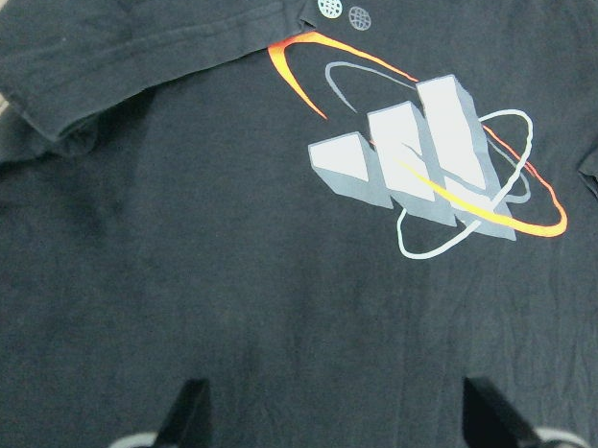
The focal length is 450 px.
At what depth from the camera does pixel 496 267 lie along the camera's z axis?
322 mm

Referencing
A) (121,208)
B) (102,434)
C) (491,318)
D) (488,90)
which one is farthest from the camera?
(488,90)

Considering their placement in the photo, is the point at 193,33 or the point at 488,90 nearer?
the point at 193,33

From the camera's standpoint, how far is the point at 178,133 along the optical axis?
0.248 m

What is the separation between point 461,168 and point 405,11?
0.124 metres

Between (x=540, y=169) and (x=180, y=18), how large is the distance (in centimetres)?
28.9

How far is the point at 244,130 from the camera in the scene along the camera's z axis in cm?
26.3

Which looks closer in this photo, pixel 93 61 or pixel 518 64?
pixel 93 61

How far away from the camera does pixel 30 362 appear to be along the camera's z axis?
0.660ft

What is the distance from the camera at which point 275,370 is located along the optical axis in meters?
0.241

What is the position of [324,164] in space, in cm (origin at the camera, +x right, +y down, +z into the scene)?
(1.6, -3.7, 28.1)

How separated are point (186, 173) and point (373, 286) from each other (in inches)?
5.15

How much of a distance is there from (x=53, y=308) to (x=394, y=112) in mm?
240

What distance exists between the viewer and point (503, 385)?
29.9 centimetres

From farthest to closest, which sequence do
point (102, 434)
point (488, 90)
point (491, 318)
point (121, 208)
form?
point (488, 90) → point (491, 318) → point (121, 208) → point (102, 434)

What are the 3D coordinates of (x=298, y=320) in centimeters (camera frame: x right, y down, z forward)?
(-0.1, 5.5, 25.2)

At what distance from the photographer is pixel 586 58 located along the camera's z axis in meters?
0.398

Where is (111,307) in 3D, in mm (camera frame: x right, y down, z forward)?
(-91, 41, 218)

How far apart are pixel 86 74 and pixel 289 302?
0.513 feet

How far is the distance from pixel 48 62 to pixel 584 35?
43.4 cm

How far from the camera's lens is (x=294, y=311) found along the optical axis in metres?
0.252

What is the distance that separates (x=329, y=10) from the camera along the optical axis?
0.306 metres

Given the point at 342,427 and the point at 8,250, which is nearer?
the point at 8,250
